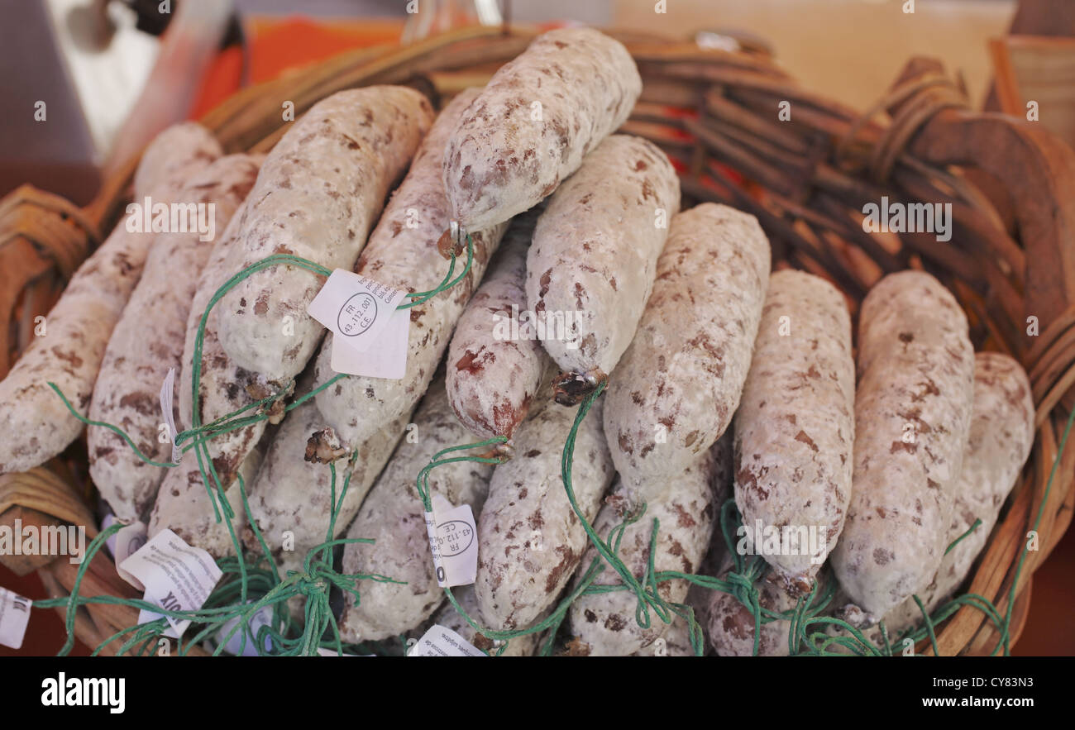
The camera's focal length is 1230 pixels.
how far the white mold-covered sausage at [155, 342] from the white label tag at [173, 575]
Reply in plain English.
Looks like 10.2 cm.
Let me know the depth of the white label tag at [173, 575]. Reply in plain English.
It's roughly 49.7 cm from the lens.
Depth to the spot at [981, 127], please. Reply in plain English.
Around 66.9 cm.
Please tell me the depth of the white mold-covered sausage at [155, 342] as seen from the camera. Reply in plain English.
Looks like 53.0 cm.
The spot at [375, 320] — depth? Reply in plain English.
Estimated at 47.4 cm.
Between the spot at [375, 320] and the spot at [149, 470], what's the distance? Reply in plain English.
Just about 13.1 cm.
